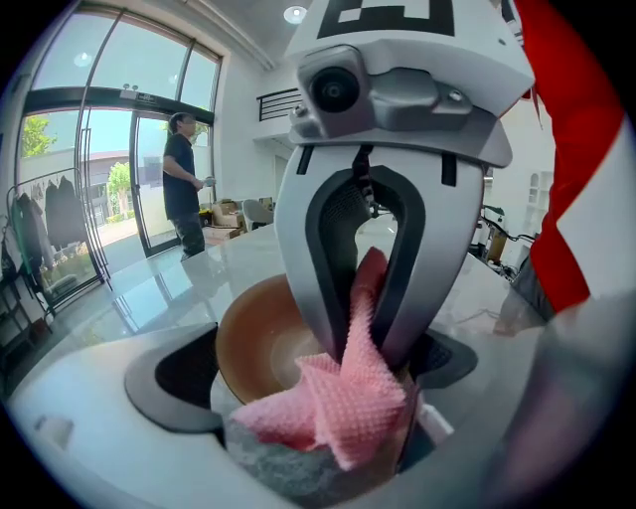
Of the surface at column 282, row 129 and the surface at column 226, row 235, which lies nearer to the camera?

the surface at column 226, row 235

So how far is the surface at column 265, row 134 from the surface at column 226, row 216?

~2.64 meters

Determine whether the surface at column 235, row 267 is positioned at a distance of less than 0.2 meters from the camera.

no

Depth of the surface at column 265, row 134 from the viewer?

~3.44 meters

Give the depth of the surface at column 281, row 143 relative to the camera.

~4.80 meters

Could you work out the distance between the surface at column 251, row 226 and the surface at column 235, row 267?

~1.09 meters

